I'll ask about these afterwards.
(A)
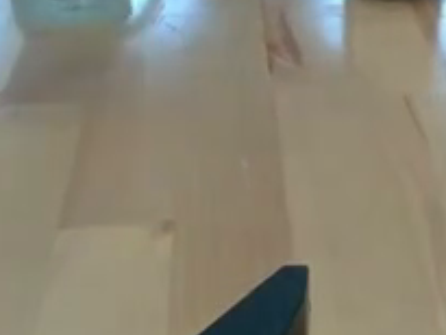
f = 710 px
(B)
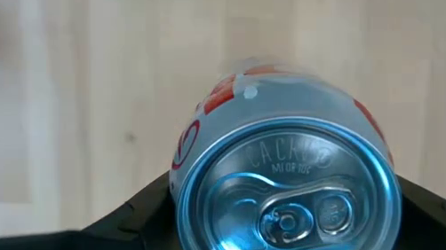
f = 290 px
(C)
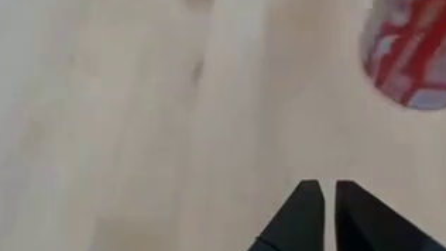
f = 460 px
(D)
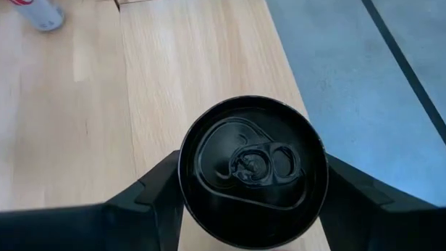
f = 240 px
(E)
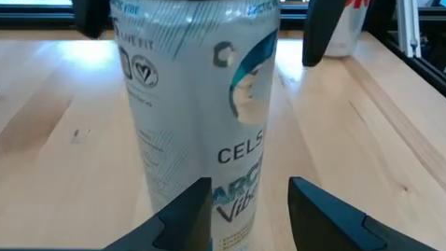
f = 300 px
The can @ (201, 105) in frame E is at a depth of 9.7 cm.
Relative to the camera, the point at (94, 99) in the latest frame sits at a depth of 32.6 cm.
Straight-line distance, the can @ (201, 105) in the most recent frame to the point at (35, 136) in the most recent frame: 24.2 cm.
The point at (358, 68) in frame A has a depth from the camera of 38.2 cm.
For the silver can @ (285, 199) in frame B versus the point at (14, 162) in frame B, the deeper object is the point at (14, 162) in frame B.
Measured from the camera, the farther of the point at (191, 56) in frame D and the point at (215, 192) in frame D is the point at (191, 56) in frame D.
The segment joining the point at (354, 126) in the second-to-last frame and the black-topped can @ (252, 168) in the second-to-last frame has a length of 141.9 cm.
